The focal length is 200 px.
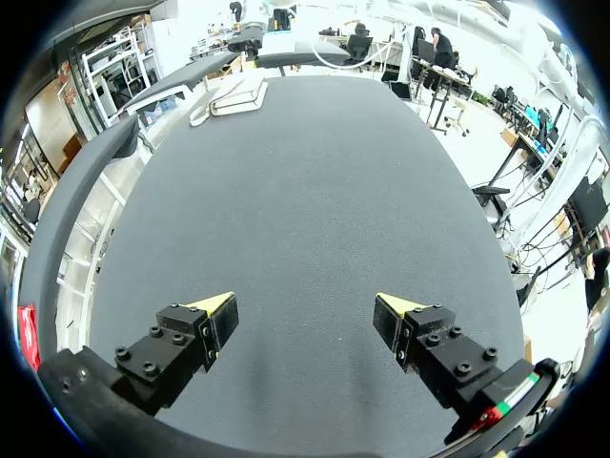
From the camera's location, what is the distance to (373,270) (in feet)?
0.727

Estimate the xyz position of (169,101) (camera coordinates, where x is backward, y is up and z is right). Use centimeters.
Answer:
(-249.7, 226.7, -245.1)

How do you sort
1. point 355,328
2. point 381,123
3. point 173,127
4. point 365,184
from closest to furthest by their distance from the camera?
point 355,328 → point 365,184 → point 381,123 → point 173,127

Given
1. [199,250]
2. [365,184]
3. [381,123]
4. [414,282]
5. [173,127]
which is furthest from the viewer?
[173,127]

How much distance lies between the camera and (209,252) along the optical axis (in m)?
0.239

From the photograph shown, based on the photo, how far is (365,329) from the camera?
18.6cm

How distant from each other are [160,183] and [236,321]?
34.8 cm

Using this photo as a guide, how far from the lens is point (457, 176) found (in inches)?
12.27

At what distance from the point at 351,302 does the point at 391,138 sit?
0.340 metres

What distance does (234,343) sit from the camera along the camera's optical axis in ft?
0.588

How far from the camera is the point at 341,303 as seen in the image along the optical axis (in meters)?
0.203

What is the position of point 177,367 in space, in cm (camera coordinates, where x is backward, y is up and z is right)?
(-4.7, -4.9, -4.4)

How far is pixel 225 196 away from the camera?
290 millimetres

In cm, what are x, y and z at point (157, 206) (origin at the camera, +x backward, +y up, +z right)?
(-28.6, 3.6, -25.9)

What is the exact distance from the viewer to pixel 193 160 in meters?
0.348

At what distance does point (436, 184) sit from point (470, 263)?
152 mm

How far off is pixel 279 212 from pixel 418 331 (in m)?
0.230

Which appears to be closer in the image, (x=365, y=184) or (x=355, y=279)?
(x=355, y=279)

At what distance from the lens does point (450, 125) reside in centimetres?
184.7

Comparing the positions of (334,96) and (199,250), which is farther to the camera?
(334,96)

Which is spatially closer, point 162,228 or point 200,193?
point 162,228

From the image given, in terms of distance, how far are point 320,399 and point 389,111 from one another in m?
0.609

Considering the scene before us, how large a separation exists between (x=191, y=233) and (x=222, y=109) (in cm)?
42.2
